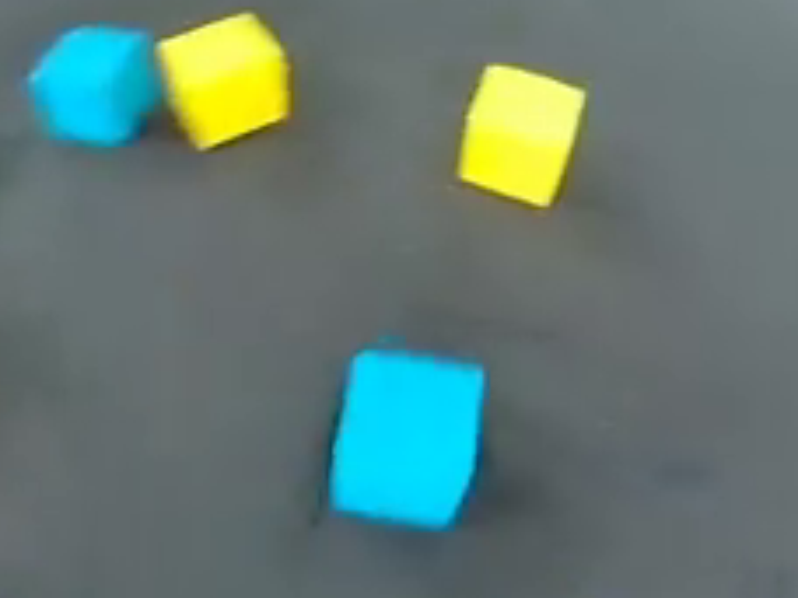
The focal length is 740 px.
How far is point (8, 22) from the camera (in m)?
0.29
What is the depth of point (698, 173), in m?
0.24
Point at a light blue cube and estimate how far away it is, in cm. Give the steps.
Position in the image: (407, 435)
Opposite edges: (338, 429), (476, 448)
Size in pixels = sqrt((476 - 338)**2 + (448 - 429)**2) = 139 px
Physical size ~ 3.1 cm
Depth = focal length * physical size / size in pixels = 740 * 3.1 / 139 = 16.5 cm
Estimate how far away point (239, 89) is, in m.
0.23
